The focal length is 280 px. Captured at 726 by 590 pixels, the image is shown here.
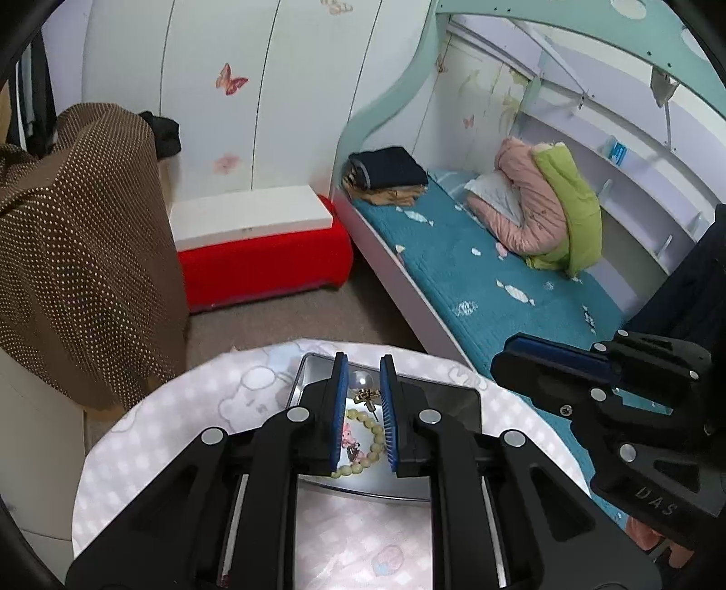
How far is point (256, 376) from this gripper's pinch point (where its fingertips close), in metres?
0.159

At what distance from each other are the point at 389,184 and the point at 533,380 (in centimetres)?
108.6

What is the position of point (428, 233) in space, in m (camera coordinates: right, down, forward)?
(0.252, -0.228, 1.044)

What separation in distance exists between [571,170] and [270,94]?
1.332 metres

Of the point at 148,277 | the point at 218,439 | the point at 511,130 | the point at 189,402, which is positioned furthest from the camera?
the point at 511,130

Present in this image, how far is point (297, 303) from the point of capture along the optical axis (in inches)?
47.74

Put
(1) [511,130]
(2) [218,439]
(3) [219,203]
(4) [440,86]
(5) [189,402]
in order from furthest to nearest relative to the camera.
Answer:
1. (1) [511,130]
2. (4) [440,86]
3. (3) [219,203]
4. (5) [189,402]
5. (2) [218,439]

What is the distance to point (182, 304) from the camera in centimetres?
78.2

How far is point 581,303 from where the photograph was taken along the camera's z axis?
0.991 meters

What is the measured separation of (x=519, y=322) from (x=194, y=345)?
1.198 meters

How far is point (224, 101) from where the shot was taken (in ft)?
2.524

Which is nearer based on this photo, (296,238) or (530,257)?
(296,238)

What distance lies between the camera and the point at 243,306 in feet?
3.703

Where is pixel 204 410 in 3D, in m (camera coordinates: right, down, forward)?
(-0.144, 0.107, 0.206)

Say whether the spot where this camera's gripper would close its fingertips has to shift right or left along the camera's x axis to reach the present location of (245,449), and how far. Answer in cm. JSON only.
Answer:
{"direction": "left", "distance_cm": 3.5}

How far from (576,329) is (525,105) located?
4.702 ft

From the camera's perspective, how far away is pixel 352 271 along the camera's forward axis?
4.692 feet

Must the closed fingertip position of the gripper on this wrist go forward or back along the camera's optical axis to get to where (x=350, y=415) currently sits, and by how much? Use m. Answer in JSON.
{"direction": "forward", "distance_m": 0.101}

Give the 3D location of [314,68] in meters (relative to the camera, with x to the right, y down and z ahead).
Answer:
(-0.192, -0.874, 0.820)

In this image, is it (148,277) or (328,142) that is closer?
(148,277)

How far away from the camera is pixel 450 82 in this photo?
105.7cm

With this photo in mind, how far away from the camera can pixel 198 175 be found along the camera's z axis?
0.932 m

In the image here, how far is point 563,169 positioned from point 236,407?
1.382 m

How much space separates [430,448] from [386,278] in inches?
36.92

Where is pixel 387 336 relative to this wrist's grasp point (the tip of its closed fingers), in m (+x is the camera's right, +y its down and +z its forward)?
(0.106, 0.158, 1.067)

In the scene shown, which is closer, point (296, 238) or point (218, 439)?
point (218, 439)

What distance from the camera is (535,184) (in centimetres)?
96.7
